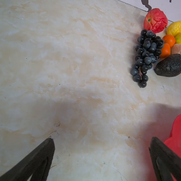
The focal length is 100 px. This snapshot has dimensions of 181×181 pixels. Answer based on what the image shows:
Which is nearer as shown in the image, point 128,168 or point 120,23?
point 128,168

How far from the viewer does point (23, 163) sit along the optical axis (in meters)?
0.071

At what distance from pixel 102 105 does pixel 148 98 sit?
12.6cm

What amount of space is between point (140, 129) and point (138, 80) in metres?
0.110

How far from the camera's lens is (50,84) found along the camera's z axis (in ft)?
0.701

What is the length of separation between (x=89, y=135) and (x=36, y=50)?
0.676 feet

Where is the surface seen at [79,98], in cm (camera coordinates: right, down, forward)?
(-2.2, 1.5, 21.4)

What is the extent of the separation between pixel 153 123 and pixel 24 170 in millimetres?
245

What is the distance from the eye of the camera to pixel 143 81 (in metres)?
0.242

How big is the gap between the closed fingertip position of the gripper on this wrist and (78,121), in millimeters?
106

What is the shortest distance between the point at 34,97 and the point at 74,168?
133 mm

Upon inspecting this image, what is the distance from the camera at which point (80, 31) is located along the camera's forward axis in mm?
281

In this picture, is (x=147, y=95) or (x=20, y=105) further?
(x=147, y=95)

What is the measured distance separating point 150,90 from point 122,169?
183 millimetres

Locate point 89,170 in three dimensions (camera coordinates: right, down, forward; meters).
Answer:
(0.000, 0.124, 0.173)

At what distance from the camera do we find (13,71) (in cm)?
21.0

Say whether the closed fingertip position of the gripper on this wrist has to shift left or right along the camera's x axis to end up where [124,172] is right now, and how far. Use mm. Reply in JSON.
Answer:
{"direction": "right", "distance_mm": 51}

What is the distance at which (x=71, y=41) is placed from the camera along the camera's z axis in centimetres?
26.3

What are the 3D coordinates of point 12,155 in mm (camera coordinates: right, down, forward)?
(-114, 89, 165)

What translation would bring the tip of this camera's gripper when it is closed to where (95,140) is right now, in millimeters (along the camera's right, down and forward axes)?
(0, 40, 94)

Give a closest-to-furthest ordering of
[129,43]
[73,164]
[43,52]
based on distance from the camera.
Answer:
[73,164] < [43,52] < [129,43]

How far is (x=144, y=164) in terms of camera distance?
190mm

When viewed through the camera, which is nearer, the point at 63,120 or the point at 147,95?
the point at 63,120

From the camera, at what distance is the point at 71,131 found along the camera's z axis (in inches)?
7.47

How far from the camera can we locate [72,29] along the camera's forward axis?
10.99 inches

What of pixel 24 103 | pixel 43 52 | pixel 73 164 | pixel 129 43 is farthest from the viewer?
pixel 129 43

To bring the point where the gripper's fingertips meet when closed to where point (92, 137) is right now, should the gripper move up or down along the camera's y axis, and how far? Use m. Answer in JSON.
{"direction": "down", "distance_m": 0.035}
